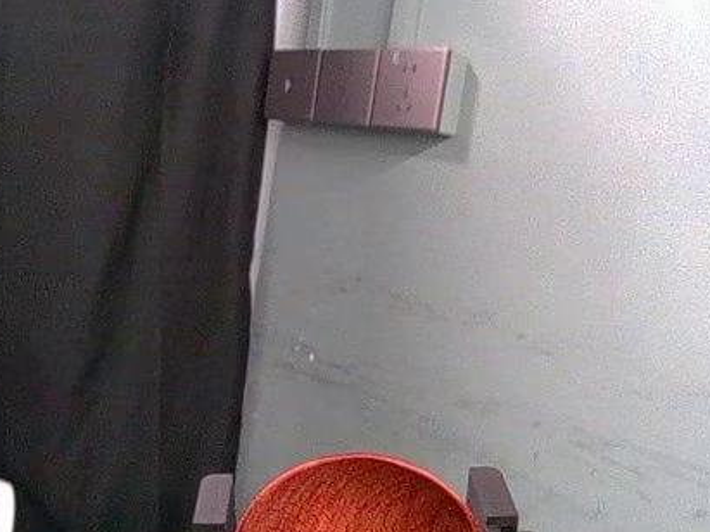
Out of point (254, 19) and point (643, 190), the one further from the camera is point (254, 19).
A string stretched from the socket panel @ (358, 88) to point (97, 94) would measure 310mm.
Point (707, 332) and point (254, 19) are 622mm apart.
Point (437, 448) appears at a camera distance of 777mm.
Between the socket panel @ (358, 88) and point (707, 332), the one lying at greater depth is the socket panel @ (358, 88).
